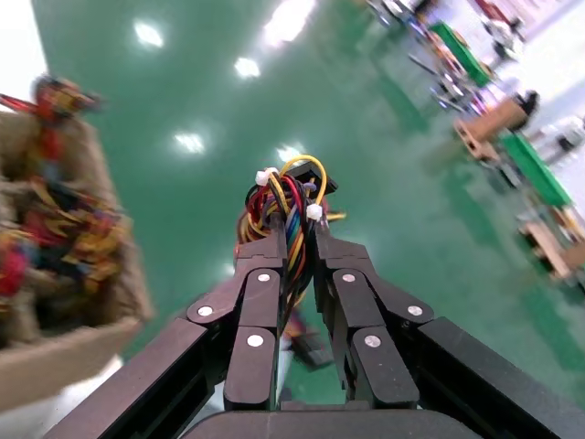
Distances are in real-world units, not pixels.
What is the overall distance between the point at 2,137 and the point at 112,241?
16.3 cm

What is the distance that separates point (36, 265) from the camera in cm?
35.0

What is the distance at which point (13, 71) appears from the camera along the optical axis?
737 mm

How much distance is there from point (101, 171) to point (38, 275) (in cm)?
14.3

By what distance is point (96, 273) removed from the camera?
37.5cm

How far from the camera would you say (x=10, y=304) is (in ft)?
1.06

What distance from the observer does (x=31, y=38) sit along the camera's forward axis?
803 mm

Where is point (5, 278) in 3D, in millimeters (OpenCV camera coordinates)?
(-239, 49, 317)

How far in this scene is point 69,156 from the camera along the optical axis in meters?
0.44

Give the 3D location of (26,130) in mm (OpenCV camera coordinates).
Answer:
(-285, -95, 410)

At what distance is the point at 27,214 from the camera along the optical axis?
0.38 meters

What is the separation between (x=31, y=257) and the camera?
0.33m

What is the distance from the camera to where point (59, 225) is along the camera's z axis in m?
0.38

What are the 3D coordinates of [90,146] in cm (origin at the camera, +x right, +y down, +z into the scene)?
(-23.1, -8.3, 44.5)

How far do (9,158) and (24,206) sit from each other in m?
0.07
